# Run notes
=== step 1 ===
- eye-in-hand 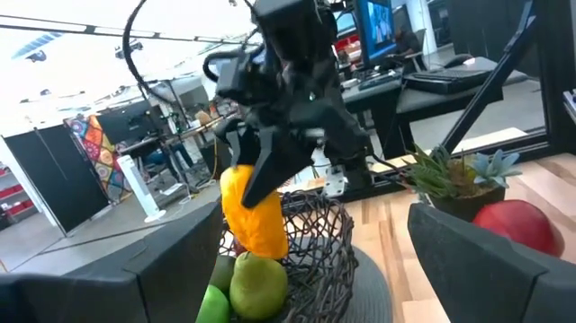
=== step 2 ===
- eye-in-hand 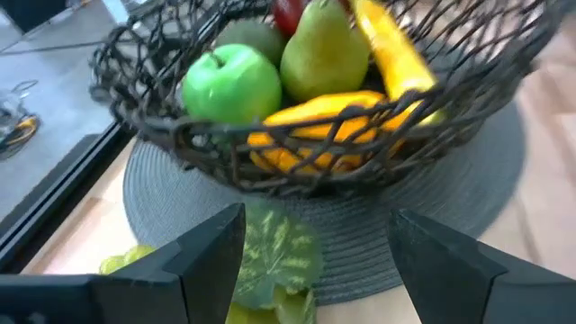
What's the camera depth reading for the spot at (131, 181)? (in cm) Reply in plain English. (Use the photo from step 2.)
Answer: Depth: 26.7 cm.
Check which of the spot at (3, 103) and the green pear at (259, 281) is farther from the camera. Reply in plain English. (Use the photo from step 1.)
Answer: The spot at (3, 103) is farther.
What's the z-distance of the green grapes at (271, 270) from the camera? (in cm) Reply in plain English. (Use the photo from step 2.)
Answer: 13.2 cm, roughly.
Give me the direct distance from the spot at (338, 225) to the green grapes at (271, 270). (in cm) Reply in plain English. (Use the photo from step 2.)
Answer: Straight line: 7.8 cm.
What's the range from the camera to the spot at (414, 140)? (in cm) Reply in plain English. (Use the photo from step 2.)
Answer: Maybe 14.8 cm.
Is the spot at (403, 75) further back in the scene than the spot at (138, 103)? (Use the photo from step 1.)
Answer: nope
